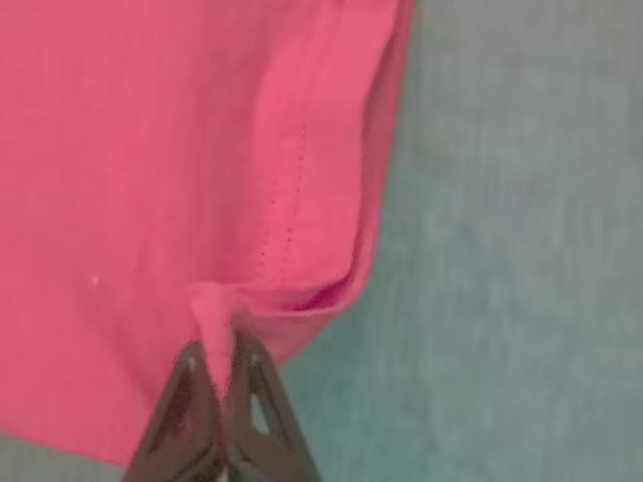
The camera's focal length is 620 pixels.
Query: Depth to the spot at (185, 142), please. Answer in centimeters. Round it.
Result: 15
Query: What is the direct line distance between the spot at (264, 236) and the spot at (150, 324)? Answer in centimeters. Round it.
Result: 3
Query: Give me the range from the camera to the spot at (568, 8). Answer in centimeters. Round it.
Result: 16
Query: 9 cm — is the spot at (65, 274) closer than that to the camera?
Result: nope
Query: Could you estimate how far the spot at (150, 324) is from the camera? Answer in centimeters. Round it.
Result: 14
Query: Report the point-to-point distance between the spot at (481, 422) and the spot at (185, 142). Answer in centimeters. Round it.
Result: 10
Query: Estimate how far from the lens the spot at (264, 236) is. Answer in centimeters. Round it.
Result: 14
